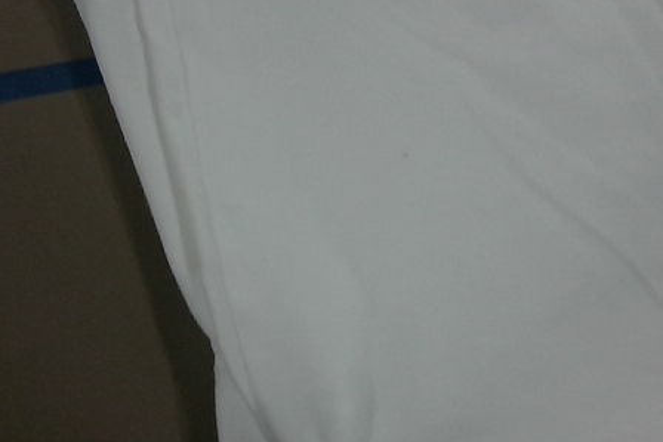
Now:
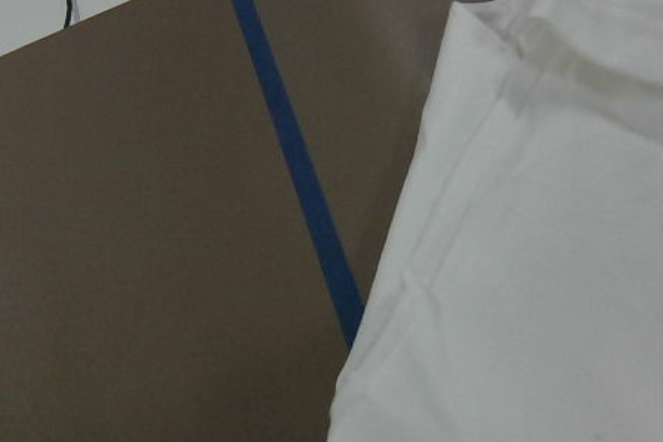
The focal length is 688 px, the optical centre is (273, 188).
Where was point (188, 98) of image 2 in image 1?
out of view
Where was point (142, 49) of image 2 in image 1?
out of view
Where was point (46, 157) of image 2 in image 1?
out of view
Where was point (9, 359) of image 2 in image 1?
out of view
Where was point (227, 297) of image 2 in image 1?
out of view
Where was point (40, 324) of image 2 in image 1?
out of view
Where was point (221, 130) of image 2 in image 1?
out of view
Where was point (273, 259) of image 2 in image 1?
out of view
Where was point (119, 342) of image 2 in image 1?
out of view
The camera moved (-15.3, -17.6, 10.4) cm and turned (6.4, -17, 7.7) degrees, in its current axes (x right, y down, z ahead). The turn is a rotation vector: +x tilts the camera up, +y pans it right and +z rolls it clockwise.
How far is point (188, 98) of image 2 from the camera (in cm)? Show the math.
Match in image 1: out of view, so can't triangulate
Estimated depth ≈ 31.3 cm
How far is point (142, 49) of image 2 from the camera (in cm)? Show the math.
Match in image 1: out of view, so can't triangulate
Estimated depth ≈ 33.5 cm
